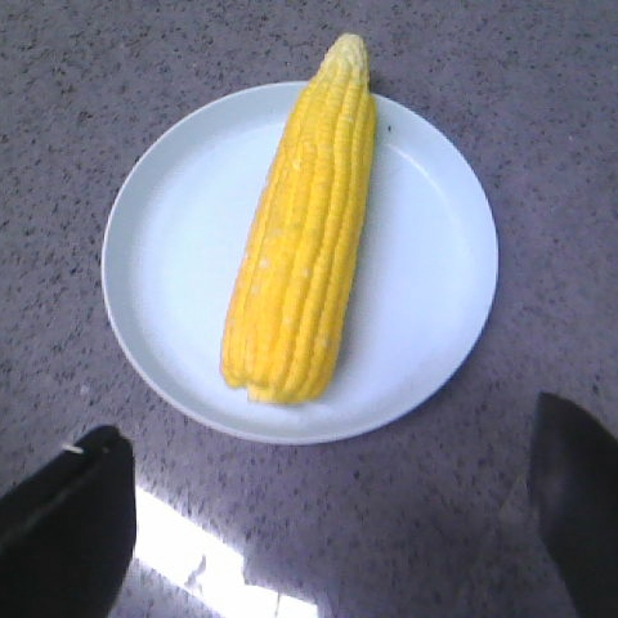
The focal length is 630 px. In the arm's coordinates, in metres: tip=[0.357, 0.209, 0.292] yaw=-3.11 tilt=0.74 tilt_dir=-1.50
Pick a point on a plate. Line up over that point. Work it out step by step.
Plate: pixel (168, 246)
Where the gripper would land: (355, 516)
Error right in the picture ≈ -0.090 m
Error up in the picture ≈ 0.128 m
Picture right, in the arm's axes = (cos(yaw), sin(yaw)) = (cos(-3.11), sin(-3.11)) = (-1.000, -0.032)
Picture up, in the arm's axes = (-sin(yaw), cos(yaw)) = (0.032, -1.000)
Move = error right · picture right + error up · picture up = -0.090 · (-1.000, -0.032) + 0.128 · (0.032, -1.000) = (0.094, -0.125) m
New position = tip + move = (0.357, 0.209) + (0.094, -0.125) = (0.451, 0.084) m
Distance to move = √(0.094² + (-0.125)²) = 0.156 m
Lined up before moving (within 0.02 m)? 0.156 ≥ 0.02, so no
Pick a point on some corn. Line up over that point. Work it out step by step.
Corn: pixel (300, 246)
Where the gripper would land: (355, 516)
Error right in the picture ≈ -0.019 m
Error up in the picture ≈ 0.106 m
Picture right, in the arm's axes = (cos(yaw), sin(yaw)) = (cos(-3.11), sin(-3.11)) = (-1.000, -0.032)
Picture up, in the arm's axes = (-sin(yaw), cos(yaw)) = (0.032, -1.000)
Move = error right · picture right + error up · picture up = -0.019 · (-1.000, -0.032) + 0.106 · (0.032, -1.000) = (0.022, -0.105) m
New position = tip + move = (0.357, 0.209) + (0.022, -0.105) = (0.379, 0.104) m
Distance to move = √(0.022² + (-0.105)²) = 0.107 m
Lined up before moving (within 0.02 m)? 0.107 ≥ 0.02, so no
